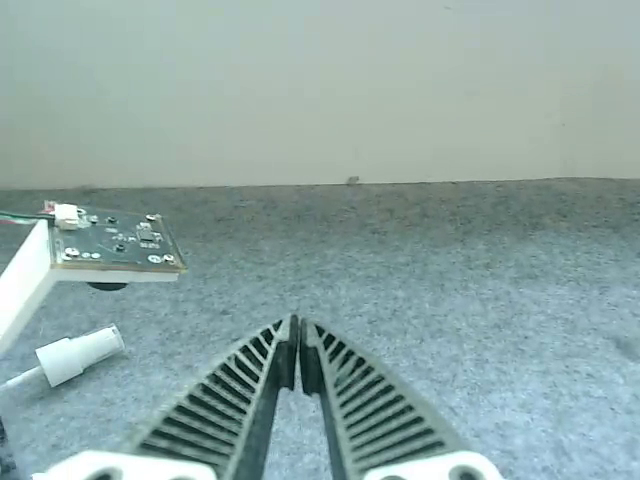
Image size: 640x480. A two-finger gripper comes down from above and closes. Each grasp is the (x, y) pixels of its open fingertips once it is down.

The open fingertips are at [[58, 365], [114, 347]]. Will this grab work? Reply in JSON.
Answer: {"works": false, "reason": "too_narrow"}

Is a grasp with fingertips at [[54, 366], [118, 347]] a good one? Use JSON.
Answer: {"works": false, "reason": "too_narrow"}

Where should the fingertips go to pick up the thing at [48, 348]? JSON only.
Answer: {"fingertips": [[19, 386], [149, 335]]}

